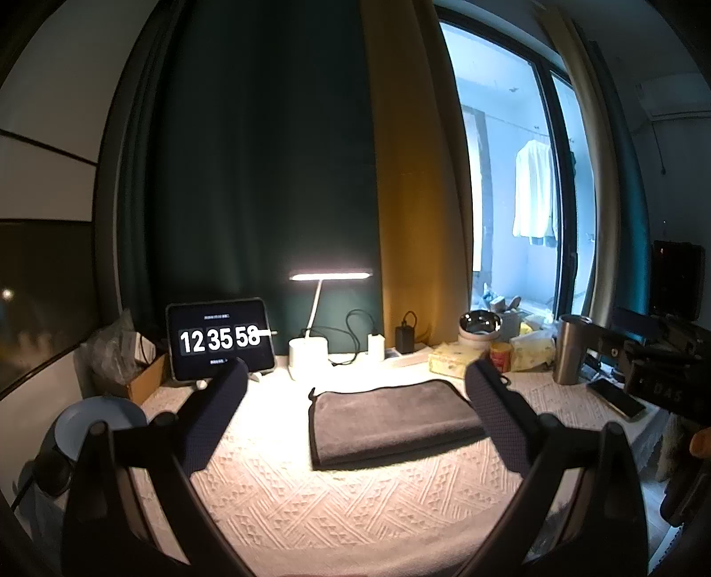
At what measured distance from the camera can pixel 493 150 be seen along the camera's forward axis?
2106 mm

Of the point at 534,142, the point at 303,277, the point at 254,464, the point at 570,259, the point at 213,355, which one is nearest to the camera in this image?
the point at 254,464

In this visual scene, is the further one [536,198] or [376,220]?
[536,198]

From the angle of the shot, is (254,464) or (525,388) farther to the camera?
(525,388)

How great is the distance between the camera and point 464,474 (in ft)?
0.946

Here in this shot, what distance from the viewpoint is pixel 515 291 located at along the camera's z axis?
2.369 metres

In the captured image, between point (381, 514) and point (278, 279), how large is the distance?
0.546 m

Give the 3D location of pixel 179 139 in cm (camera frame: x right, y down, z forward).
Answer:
(-42.9, -36.6, 49.7)

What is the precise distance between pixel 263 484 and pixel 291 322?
435 millimetres

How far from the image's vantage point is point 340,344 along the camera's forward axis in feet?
2.277

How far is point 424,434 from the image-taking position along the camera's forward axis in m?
0.360

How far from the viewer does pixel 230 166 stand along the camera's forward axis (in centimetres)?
56.2

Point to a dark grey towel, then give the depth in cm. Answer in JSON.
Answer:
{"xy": [391, 419], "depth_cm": 42.6}

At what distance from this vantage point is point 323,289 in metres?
0.658

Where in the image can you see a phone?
(615, 397)

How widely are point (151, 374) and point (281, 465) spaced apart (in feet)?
1.118

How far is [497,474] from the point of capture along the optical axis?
0.893 ft

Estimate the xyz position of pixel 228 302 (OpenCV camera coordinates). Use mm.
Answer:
(-297, 36, 600)

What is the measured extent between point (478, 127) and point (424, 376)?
254.4 cm

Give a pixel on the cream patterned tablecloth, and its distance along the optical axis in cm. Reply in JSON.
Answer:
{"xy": [346, 502], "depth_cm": 25.7}
